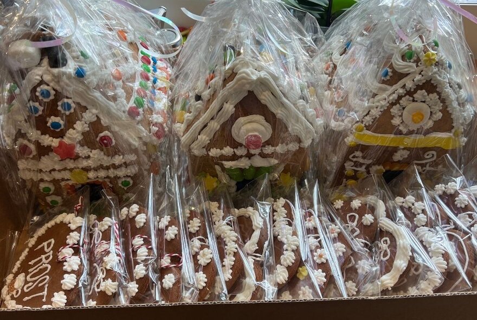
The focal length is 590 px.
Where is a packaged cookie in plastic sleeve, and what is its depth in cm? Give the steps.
Pixel: (174, 247)
Opposite edges: (168, 170), (179, 301)
Size in the image = sqrt((179 - 168)^2 + (301 - 170)^2) = 131 px
Actual size: about 12.9 cm
Distance from the camera = focal length * actual size / size in the image = 590 * 12.9 / 131 = 58.1 cm
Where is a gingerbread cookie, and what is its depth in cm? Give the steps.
Pixel: (137, 250)
Opposite edges: (134, 204), (141, 301)
Size in the image = sqrt((141 - 134)^2 + (301 - 204)^2) = 97 px
Actual size: about 9.6 cm
Distance from the camera = focal length * actual size / size in the image = 590 * 9.6 / 97 = 58.4 cm
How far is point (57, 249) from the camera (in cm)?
58.6
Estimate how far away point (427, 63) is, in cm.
57.4
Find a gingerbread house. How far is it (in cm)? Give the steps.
Pixel: (247, 123)
Opposite edges: (177, 128), (320, 120)
Size in the image = sqrt((320 - 177)^2 + (128 - 120)^2) = 143 px
Actual size: about 14.1 cm
Distance from the camera = focal length * actual size / size in the image = 590 * 14.1 / 143 = 58.2 cm
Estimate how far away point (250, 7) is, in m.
0.614
